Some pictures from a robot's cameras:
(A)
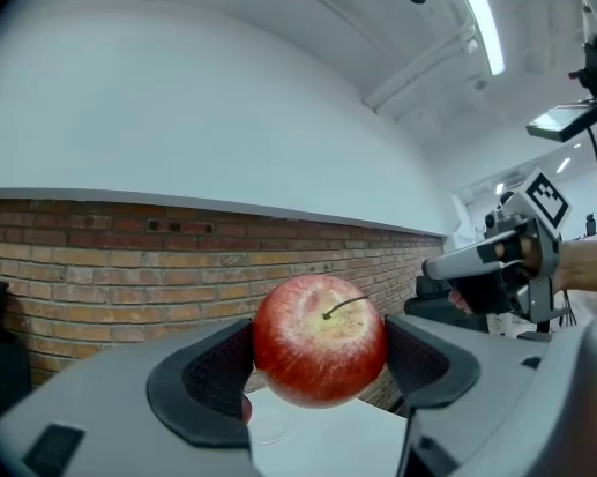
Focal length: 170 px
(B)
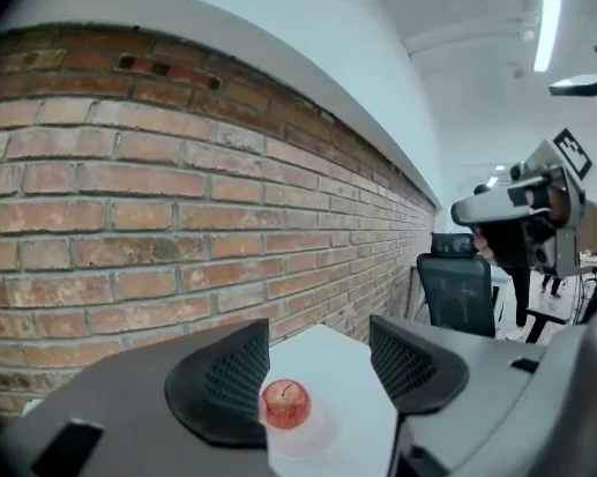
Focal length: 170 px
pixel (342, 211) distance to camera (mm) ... 587
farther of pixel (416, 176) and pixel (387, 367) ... pixel (416, 176)
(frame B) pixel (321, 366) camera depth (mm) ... 343
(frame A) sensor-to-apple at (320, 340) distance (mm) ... 64
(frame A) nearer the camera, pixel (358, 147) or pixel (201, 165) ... pixel (201, 165)
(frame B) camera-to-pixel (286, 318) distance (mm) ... 450
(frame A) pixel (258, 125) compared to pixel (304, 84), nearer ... pixel (258, 125)
